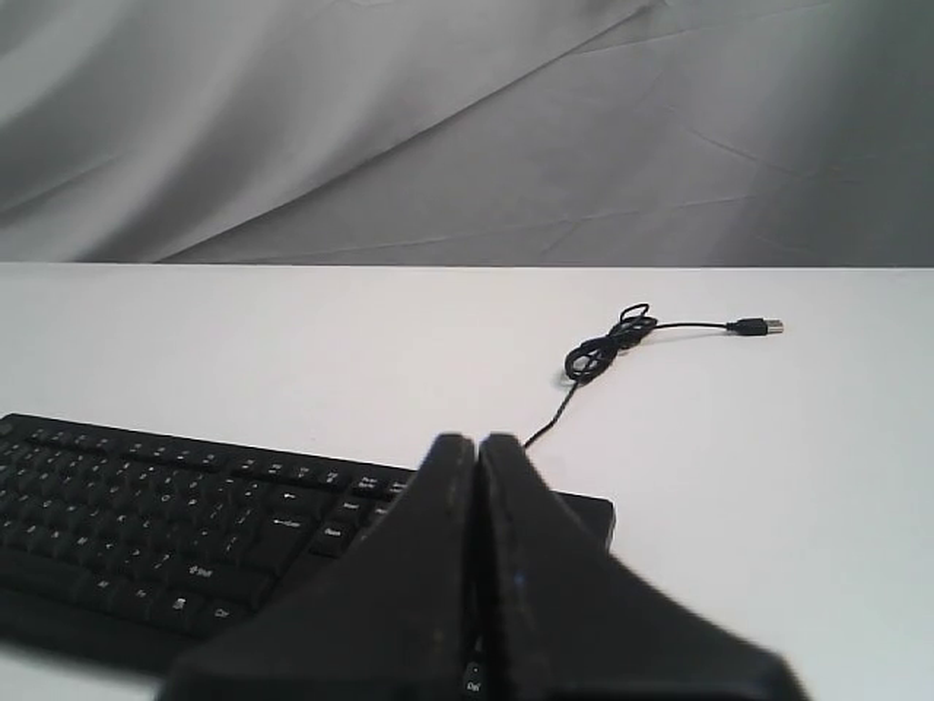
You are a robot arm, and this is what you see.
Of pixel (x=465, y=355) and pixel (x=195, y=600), pixel (x=465, y=355) is lower.
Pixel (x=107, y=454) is 0.023 m above the tabletop.
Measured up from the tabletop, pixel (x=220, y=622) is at 0.029 m.
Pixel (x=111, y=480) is 0.024 m above the tabletop.
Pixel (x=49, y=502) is 0.024 m above the tabletop.
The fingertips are 0.199 m off the tabletop.
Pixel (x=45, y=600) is 0.020 m above the tabletop.
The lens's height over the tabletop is 0.284 m.
